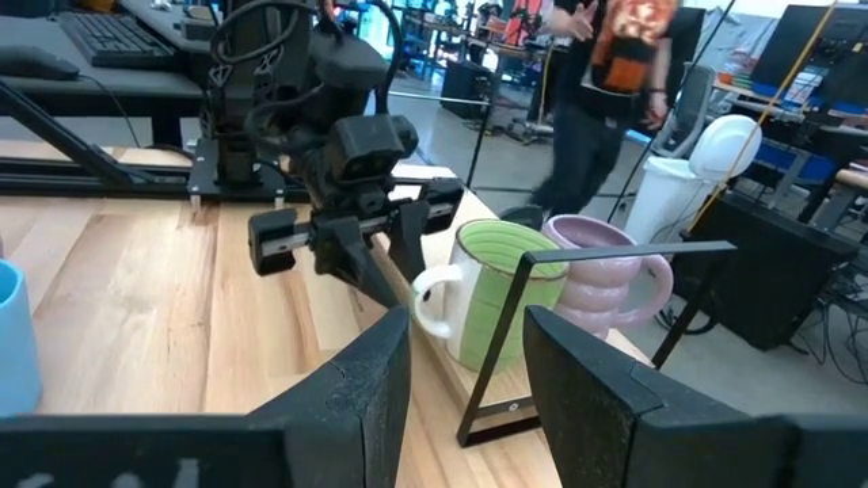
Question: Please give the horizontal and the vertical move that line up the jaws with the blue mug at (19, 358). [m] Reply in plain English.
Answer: Roughly 0.273 meters left and 0.109 meters down.

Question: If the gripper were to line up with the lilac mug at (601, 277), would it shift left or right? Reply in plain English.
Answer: Going by the photo, right.

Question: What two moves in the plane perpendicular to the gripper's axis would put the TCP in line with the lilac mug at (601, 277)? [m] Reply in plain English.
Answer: The gripper should go 0.124 meters right and 0.089 meters down.

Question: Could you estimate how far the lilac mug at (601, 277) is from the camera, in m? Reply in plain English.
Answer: Estimated at 0.347 meters.

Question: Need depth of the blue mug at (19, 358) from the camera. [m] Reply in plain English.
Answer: It's about 0.277 meters away.

